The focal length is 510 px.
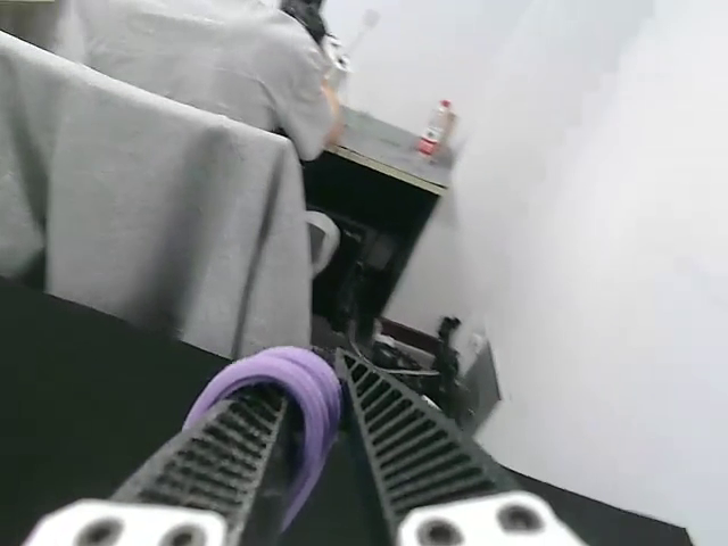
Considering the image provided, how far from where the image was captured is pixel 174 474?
8.6 cm

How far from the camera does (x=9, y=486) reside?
393 millimetres

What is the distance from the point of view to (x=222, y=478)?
0.087 meters

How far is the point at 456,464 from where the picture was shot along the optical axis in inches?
3.56

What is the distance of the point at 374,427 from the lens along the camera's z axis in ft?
0.333

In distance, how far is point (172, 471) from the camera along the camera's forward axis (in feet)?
0.283

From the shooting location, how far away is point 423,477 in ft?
0.290

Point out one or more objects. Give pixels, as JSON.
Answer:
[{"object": "small bottle", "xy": [432, 126]}, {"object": "grey cloth", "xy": [138, 193]}, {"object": "wall", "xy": [603, 228]}, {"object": "dark desk", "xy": [381, 159]}]

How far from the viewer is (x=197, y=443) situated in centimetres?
9.3
